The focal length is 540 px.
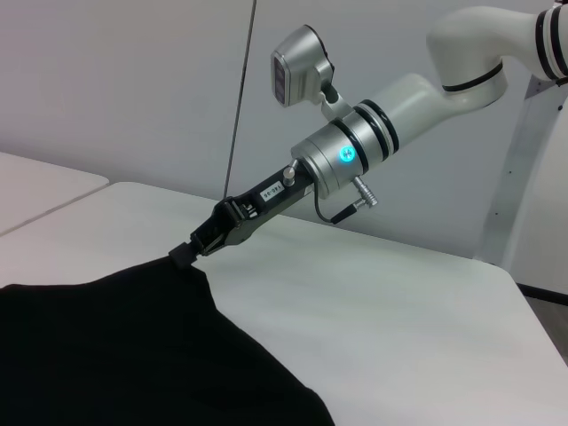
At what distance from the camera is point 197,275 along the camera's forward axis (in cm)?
53.7

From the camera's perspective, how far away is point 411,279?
2.180 ft

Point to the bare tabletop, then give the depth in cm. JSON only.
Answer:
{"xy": [400, 319], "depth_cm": 55.2}

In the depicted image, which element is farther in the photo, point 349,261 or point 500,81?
point 349,261

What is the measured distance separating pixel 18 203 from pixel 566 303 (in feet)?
7.356

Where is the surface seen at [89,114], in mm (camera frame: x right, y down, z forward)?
(-290, -156, 838)

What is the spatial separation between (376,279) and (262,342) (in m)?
0.227

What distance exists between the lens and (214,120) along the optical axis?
2.682 feet

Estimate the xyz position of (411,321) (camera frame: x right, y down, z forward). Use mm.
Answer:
(135, 107, 550)

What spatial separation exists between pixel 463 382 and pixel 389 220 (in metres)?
0.386

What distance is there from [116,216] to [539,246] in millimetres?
1787

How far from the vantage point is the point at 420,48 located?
74.8 centimetres

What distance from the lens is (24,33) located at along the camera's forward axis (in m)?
0.812

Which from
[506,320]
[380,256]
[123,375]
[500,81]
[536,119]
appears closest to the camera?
[123,375]

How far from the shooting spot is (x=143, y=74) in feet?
2.657

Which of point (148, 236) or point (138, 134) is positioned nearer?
point (148, 236)

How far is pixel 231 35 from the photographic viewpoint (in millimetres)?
777

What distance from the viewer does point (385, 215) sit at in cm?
82.0
